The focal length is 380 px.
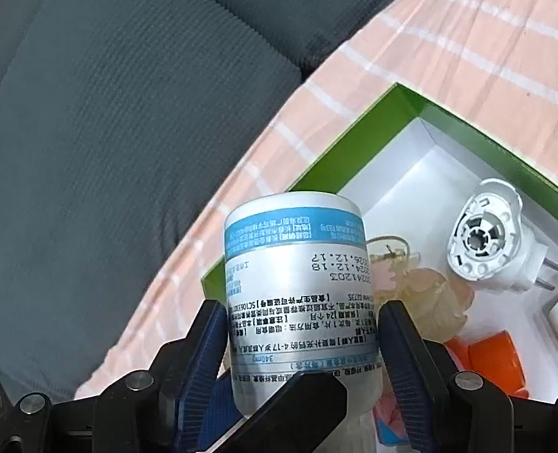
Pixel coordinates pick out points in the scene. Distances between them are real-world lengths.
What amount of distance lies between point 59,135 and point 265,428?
366 mm

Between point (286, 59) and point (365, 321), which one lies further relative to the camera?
point (286, 59)

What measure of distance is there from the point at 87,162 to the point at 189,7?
189 mm

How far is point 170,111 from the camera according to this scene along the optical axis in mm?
349

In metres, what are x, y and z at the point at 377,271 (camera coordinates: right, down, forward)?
(0.054, 0.025, 0.203)

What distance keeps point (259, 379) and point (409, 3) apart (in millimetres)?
357

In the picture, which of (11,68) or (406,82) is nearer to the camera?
(406,82)

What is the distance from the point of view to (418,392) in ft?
0.247

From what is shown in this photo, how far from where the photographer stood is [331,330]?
9.9 cm

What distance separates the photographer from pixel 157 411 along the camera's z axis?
7.1 cm

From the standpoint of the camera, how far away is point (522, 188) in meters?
0.155

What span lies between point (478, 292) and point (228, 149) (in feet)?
0.905

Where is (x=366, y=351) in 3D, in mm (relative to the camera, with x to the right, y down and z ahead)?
(25, 36, 102)

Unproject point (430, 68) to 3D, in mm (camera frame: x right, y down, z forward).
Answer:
(120, -127, 268)

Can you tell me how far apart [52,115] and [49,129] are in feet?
0.046

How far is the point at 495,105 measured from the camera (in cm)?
22.1

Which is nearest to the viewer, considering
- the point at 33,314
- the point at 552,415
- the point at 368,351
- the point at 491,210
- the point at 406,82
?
the point at 552,415

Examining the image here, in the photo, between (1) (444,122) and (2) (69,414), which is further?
(1) (444,122)

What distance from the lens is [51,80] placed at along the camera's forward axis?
0.318m

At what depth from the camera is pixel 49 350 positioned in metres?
0.447

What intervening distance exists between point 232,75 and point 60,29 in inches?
7.68

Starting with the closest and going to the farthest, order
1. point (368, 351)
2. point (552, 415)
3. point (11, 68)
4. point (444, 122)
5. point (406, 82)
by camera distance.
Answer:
point (552, 415) → point (368, 351) → point (444, 122) → point (406, 82) → point (11, 68)

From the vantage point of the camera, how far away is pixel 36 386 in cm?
48.4
